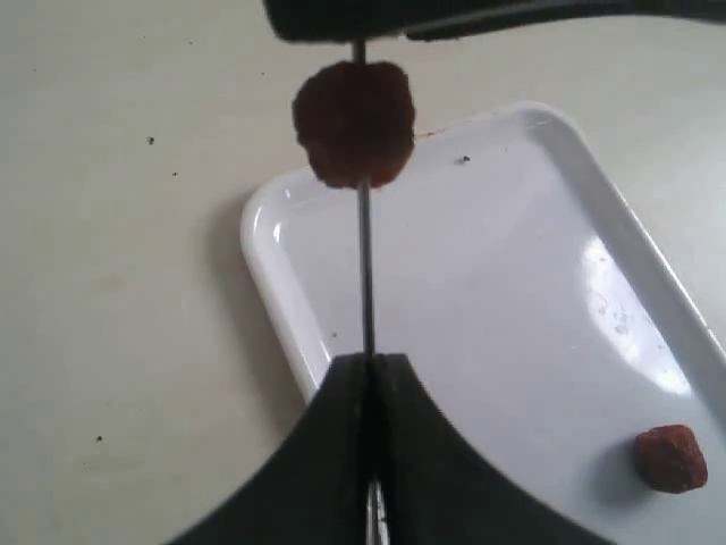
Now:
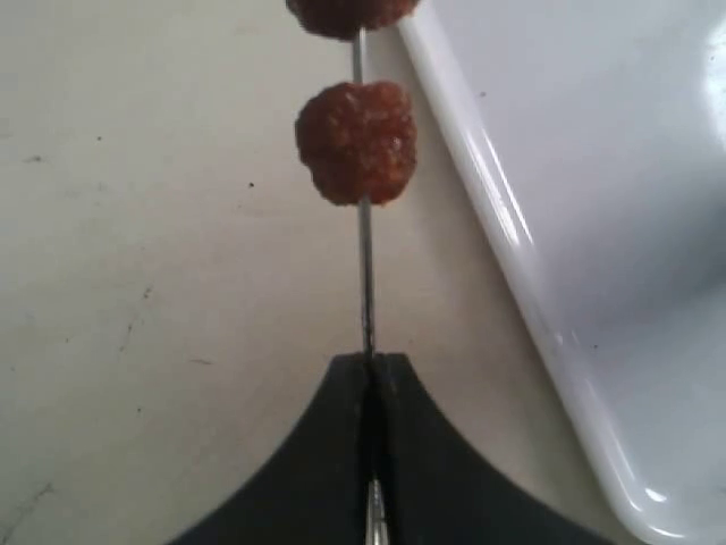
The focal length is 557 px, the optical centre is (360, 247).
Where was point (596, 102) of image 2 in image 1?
[436, 339]
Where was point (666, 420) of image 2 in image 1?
out of view
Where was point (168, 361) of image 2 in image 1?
out of view
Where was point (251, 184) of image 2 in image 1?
[98, 437]
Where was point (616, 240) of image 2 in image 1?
hidden
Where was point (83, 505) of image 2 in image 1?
out of view
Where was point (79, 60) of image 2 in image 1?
out of view
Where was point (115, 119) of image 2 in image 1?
out of view
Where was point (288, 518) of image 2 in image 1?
on the gripper
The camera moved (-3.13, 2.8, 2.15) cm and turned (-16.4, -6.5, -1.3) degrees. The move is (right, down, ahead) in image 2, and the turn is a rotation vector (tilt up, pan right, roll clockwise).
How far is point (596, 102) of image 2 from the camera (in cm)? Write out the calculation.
In image 1: (436, 339)
Lens distortion: small
Corrected for the turn = (436, 339) rotated by (16.4, 6.5, 1.3) degrees = (501, 181)
Parallax in x = 501 - 596 = -95 px
Pixels from centre = 501 - 360 = 141 px
Depth = (focal length · move right - pixels from centre · move ahead) / parallax = (557 · (-3.13) - 141 · 2.15) / (-95) = (-1743.41 - 303.15) / (-95) = -2046.56 / (-95) = 21.5 cm
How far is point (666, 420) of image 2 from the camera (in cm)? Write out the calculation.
In image 1: out of view, so can't triangulate
Estimated depth ≈ 21.5 cm
